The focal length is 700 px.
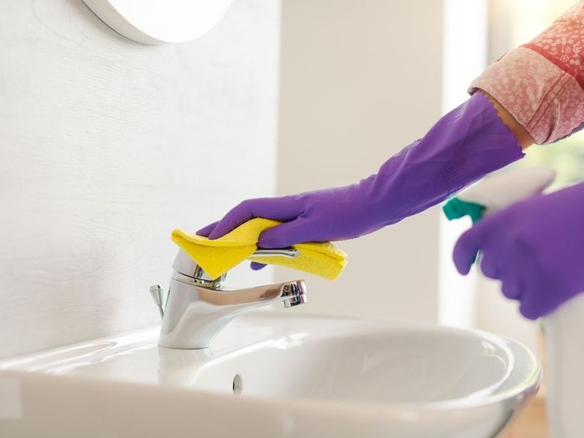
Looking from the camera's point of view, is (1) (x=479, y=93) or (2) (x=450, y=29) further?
(2) (x=450, y=29)

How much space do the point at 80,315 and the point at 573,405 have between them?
47cm

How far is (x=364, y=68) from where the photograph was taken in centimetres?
205

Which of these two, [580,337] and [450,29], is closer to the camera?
[580,337]

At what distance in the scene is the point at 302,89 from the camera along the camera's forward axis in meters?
2.14

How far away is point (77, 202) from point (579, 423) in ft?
1.61

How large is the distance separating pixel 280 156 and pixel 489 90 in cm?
140

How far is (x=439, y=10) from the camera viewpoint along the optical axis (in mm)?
1978

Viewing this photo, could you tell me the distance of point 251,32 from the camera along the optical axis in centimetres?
109

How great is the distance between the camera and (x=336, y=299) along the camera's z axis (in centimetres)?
207

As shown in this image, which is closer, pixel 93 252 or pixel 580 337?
pixel 580 337

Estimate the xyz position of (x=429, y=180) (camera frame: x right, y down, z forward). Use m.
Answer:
(0.15, -0.04, 0.78)

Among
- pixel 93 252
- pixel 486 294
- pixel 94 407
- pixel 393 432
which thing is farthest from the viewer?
pixel 486 294

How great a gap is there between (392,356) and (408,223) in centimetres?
115

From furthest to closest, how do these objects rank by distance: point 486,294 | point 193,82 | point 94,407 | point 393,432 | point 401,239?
point 486,294 > point 401,239 > point 193,82 > point 94,407 > point 393,432

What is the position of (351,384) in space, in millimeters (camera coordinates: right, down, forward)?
(72, 201, 848)

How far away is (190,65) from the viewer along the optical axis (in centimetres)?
91

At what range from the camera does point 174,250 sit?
89 cm

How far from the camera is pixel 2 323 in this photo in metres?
0.60

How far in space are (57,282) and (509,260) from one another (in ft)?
1.45

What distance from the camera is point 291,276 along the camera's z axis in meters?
2.03

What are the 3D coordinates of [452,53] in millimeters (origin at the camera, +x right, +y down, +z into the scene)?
(487, -502, 2121)

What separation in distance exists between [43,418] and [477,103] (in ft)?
1.82
